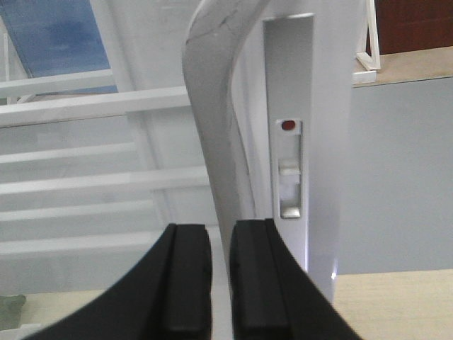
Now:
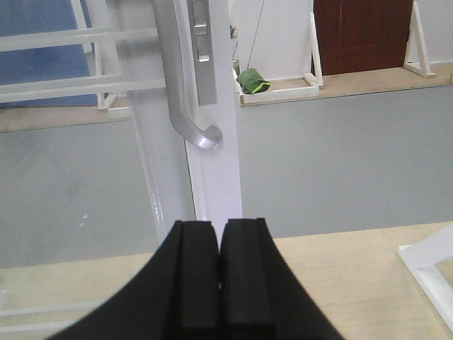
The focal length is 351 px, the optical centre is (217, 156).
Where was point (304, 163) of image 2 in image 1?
[360, 170]
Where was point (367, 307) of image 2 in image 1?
out of view
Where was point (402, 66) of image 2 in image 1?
out of view
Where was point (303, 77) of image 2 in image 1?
[356, 58]
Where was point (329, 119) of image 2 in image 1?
[388, 111]
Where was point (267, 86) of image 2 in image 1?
hidden
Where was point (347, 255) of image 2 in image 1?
[421, 305]
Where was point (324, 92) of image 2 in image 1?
[381, 77]
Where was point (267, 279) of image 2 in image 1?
on the gripper
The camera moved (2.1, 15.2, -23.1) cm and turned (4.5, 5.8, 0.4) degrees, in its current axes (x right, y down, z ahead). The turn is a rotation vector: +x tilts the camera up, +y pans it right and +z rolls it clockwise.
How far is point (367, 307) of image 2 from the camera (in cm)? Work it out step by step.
In image 1: out of view, so can't triangulate
Estimated depth ≈ 108.4 cm
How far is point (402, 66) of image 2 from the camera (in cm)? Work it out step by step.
In image 1: out of view, so can't triangulate
Estimated depth ≈ 328.4 cm
